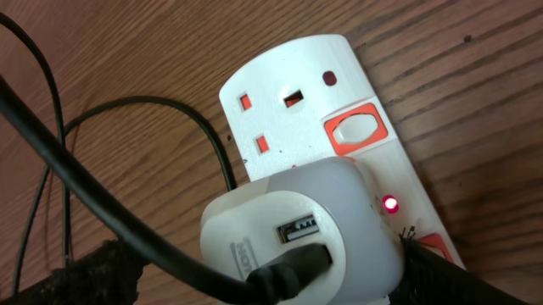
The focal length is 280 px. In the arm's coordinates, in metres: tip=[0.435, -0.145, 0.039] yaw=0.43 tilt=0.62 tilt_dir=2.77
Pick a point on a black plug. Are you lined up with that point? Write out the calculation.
Black plug: pixel (285, 275)
Going straight down, the gripper lands at: (268, 252)
Error right in the picture: about 0.019 m
Error up in the picture: about 0.007 m, after correcting for the viewing angle (in raw pixels, the point is below the landing spot)
Picture right, in the arm's axes = (cos(yaw), sin(yaw)) = (cos(0.43), sin(0.43)) = (0.909, 0.417)
Picture up, in the arm's axes = (-sin(yaw), cos(yaw)) = (-0.417, 0.909)
Move = error right * picture right + error up * picture up = 0.019 * (0.909, 0.417) + 0.007 * (-0.417, 0.909) = (0.014, 0.014) m
Target = tip + move = (0.435, -0.145) + (0.014, 0.014) = (0.449, -0.131) m
Length of the move = sqrt(0.014^2 + 0.014^2) = 0.01980 m
Lined up (within 0.02 m)? 0.01980 < 0.02, so yes
